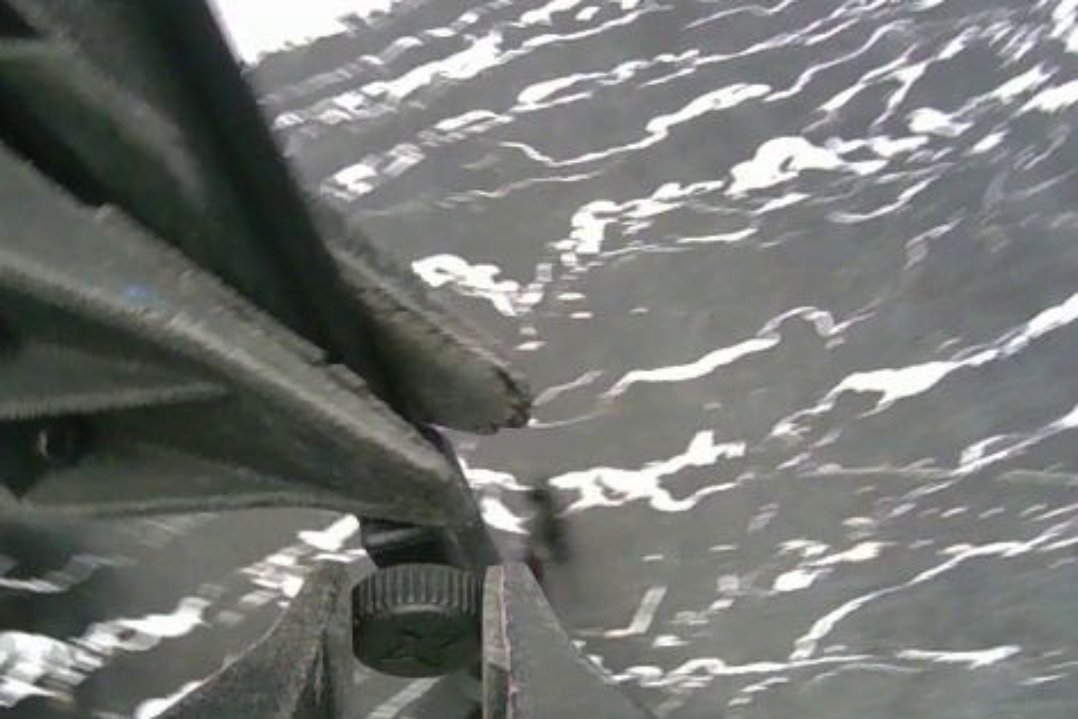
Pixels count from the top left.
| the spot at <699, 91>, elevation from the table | 0.0 cm |
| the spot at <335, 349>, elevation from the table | 18.8 cm |
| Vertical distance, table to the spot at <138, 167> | 20.8 cm |
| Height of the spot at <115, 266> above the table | 20.7 cm |
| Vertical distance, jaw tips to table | 15.1 cm |
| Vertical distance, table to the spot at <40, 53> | 22.2 cm |
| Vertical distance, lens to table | 27.4 cm |
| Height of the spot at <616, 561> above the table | 0.0 cm |
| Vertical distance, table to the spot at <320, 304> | 19.5 cm |
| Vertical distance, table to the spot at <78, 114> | 21.5 cm |
